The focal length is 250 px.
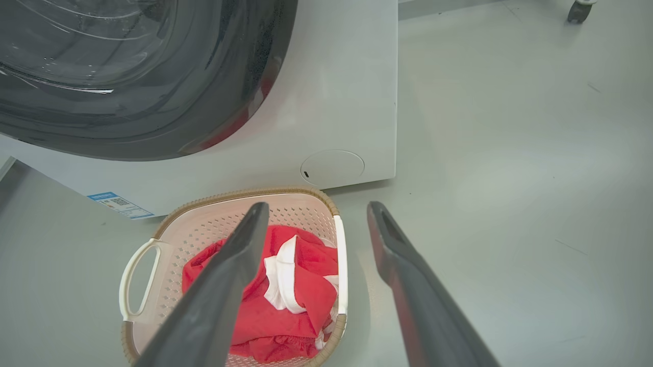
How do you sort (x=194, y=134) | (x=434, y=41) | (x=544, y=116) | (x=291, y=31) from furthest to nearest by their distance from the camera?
1. (x=434, y=41)
2. (x=544, y=116)
3. (x=194, y=134)
4. (x=291, y=31)

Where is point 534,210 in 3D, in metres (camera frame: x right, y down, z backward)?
(0.312, 0.012, -0.368)

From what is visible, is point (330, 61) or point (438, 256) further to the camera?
point (438, 256)

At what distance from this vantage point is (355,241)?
1.366 ft

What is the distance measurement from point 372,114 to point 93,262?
0.67m

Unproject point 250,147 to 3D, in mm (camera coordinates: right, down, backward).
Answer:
(-108, -79, -358)

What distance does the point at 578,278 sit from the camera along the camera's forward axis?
30.5 centimetres

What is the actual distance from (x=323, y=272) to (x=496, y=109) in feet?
1.54

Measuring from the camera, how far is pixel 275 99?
293 millimetres

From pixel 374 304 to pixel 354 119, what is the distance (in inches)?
10.07

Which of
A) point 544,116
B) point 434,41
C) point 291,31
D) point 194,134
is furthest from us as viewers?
point 434,41

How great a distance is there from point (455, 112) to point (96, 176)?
675 mm

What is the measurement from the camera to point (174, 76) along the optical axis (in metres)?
0.25

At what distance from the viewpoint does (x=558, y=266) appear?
31.8 centimetres

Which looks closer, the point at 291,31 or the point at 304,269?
the point at 291,31

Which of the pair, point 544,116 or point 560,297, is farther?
point 544,116

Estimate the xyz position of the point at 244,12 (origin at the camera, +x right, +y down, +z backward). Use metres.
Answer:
(-0.065, -0.152, -0.196)

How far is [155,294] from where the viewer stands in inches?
13.38

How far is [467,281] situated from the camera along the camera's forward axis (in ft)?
1.11

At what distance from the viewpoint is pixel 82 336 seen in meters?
0.45

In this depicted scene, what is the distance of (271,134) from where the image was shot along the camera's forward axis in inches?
13.37

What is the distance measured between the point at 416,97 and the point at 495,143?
208 millimetres

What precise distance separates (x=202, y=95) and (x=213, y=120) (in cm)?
2.9
